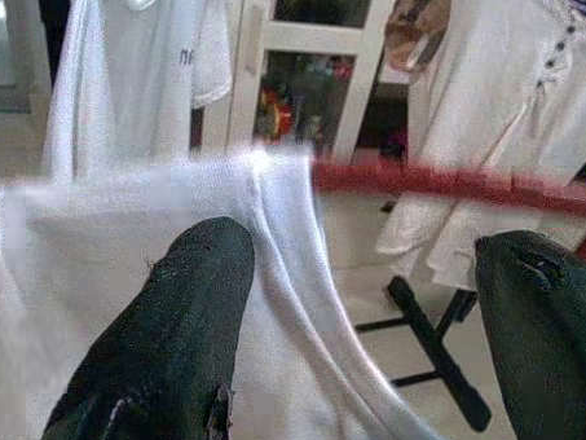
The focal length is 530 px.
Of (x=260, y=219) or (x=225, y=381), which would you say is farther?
(x=260, y=219)

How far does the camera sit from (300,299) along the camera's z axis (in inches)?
4.45

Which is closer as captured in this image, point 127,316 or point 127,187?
point 127,316

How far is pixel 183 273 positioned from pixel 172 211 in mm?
44

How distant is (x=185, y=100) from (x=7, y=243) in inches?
20.99

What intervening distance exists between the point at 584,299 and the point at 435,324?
1.14 m

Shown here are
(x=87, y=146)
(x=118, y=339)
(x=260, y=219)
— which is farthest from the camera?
(x=87, y=146)

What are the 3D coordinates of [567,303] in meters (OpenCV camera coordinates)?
(0.037, 0.011, 0.070)

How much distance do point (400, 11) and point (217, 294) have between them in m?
0.77

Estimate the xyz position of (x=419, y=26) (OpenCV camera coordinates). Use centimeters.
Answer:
(18.8, -28.7, 76.1)

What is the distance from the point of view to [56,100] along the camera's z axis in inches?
14.65

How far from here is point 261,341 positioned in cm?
11.9

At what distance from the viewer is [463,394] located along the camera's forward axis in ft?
3.32

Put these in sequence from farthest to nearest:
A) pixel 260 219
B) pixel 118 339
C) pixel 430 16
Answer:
pixel 430 16, pixel 260 219, pixel 118 339

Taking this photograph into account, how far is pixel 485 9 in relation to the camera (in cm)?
69.5

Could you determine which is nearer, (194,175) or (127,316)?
(127,316)

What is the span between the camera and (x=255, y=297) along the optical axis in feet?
0.37

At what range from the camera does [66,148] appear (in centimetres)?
37.7

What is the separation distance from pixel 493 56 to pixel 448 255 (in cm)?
33.0

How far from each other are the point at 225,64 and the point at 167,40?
0.506 ft

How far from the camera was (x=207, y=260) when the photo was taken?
0.268 feet

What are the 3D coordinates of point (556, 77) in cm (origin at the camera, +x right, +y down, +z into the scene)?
(36.4, -19.7, 69.8)

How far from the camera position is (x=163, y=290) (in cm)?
7.4
